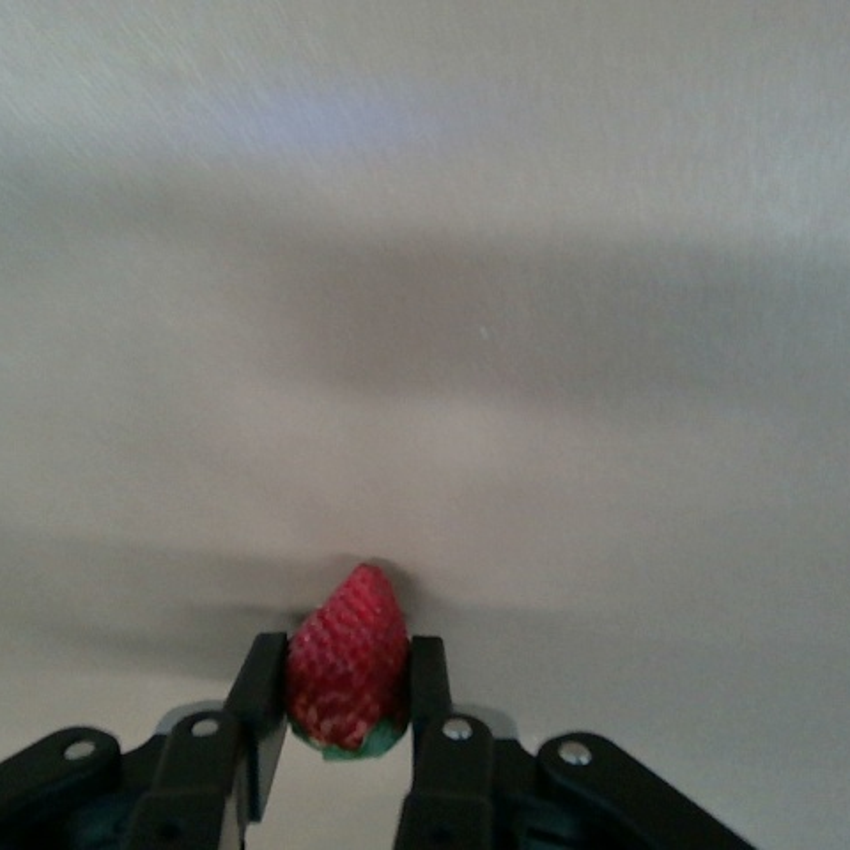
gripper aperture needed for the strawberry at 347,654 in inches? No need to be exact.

Approx. 1 inch.

